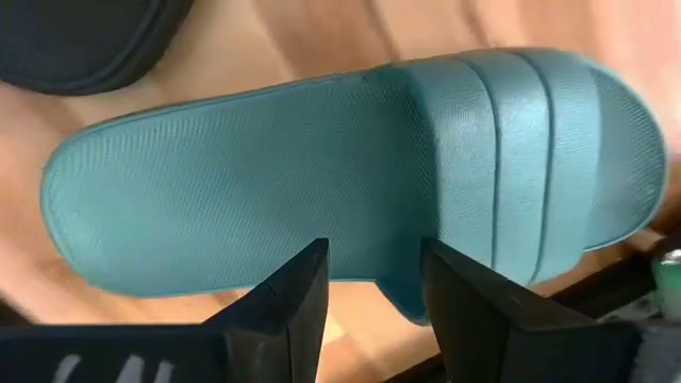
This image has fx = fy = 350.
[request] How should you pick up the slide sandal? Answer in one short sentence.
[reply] Grip the strap or the edge of the sole firmly and lift it gently.
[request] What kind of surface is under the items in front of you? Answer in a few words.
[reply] A light brown, wood-look surface
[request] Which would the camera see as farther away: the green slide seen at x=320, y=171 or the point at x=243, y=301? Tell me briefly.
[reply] It would be the green slide seen at x=320, y=171.
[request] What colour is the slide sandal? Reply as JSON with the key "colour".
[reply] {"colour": "teal"}
